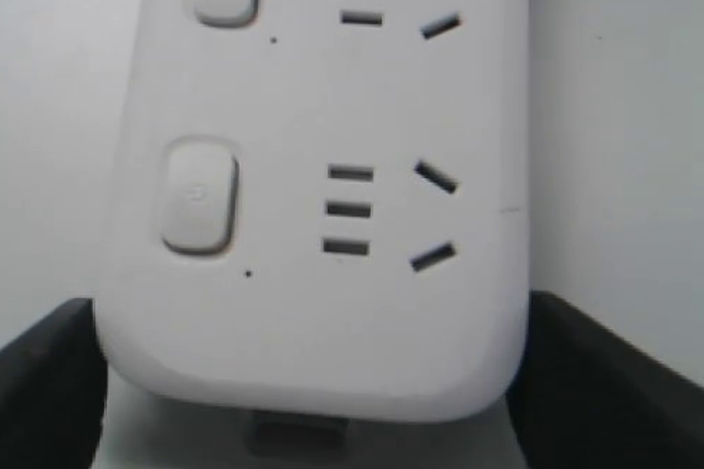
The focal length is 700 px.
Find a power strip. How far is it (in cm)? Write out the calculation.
Pixel: (315, 248)
Opposite edges: (120, 148), (525, 148)
Size in the image = 525 − 120 = 405 px
True size ≈ 6.3 cm
Depth = focal length × true size / size in the image = 700 × 6.3 / 405 = 10.9 cm
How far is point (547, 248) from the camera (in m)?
0.144
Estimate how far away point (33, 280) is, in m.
0.143
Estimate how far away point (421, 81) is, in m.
0.111
